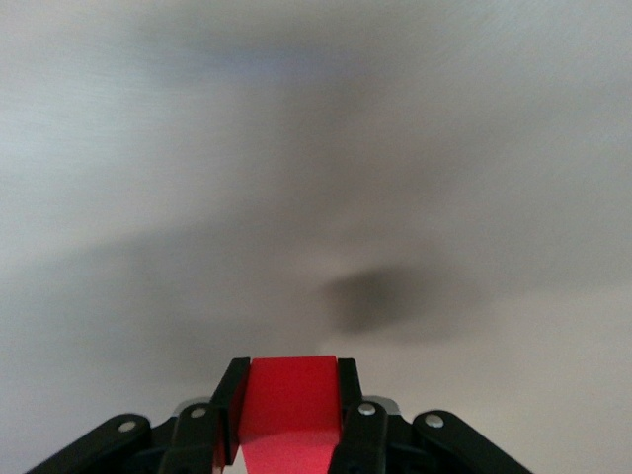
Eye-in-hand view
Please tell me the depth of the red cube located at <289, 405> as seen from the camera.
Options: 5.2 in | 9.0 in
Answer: 5.2 in
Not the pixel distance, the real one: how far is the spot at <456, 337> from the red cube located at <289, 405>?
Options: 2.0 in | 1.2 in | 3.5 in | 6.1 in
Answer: 3.5 in
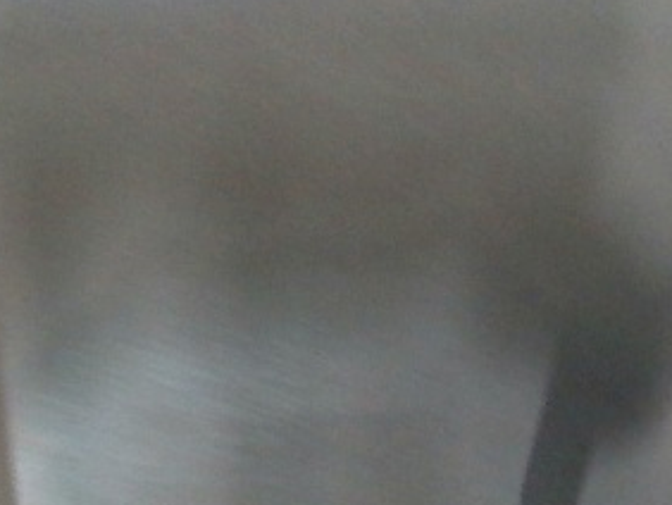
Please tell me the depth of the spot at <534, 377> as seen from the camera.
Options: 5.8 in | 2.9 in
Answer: 5.8 in
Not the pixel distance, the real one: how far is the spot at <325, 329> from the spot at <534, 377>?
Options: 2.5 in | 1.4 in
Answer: 1.4 in
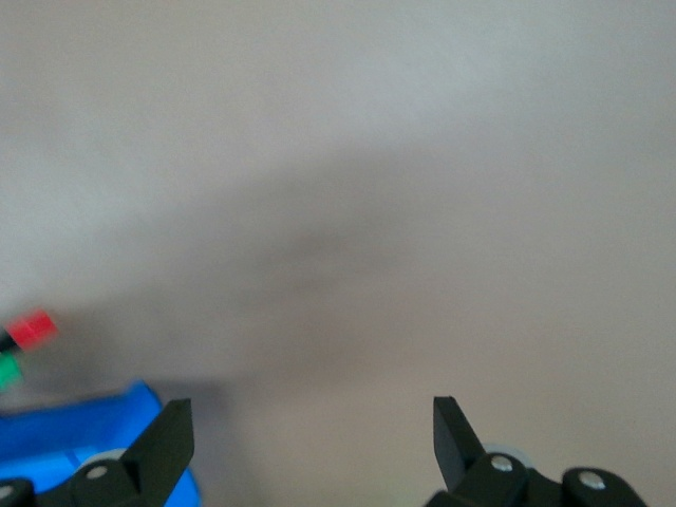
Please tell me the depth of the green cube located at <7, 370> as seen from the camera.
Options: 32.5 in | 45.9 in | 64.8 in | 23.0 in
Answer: 23.0 in
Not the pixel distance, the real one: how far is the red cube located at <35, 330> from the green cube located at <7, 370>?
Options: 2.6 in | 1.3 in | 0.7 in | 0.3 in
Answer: 2.6 in
